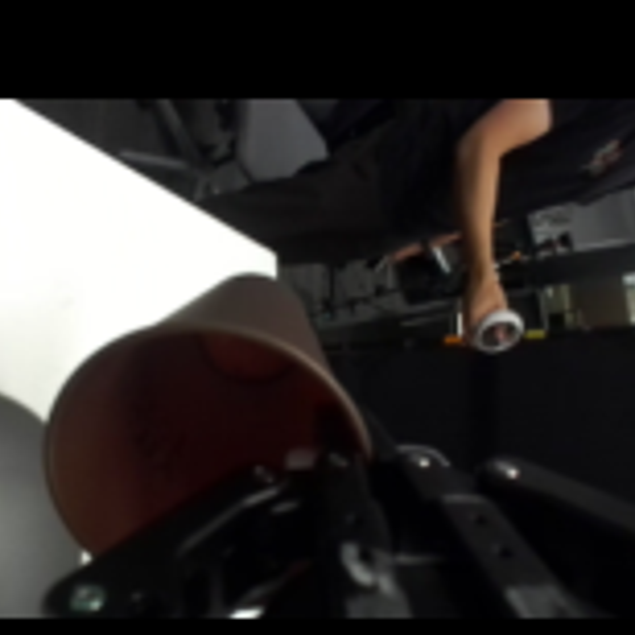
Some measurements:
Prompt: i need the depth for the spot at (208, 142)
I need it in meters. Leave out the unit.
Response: 1.595

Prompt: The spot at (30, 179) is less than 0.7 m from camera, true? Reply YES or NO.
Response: YES.

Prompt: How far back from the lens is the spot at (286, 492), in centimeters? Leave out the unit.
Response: 10.9

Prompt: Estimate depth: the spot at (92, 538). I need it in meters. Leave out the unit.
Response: 0.128

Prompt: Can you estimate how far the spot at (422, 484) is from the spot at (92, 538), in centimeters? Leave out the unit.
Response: 9.1

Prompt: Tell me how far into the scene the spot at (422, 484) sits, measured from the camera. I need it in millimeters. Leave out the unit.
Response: 106

